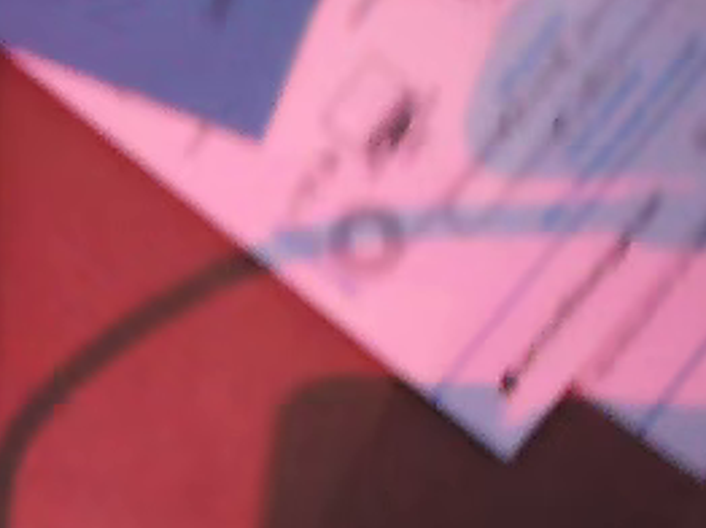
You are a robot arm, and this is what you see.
How far from the printed leaflet at (497, 39) is pixel (316, 405)?
(A) 9.8 centimeters
(B) 5.6 centimeters
Answer: B
what's the real distance pixel (507, 327) to pixel (661, 292)
Answer: 2.1 centimeters.
Estimate depth: the printed leaflet at (497, 39).
(A) 17.4 centimeters
(B) 36.9 centimeters
(C) 25.3 centimeters
Answer: A
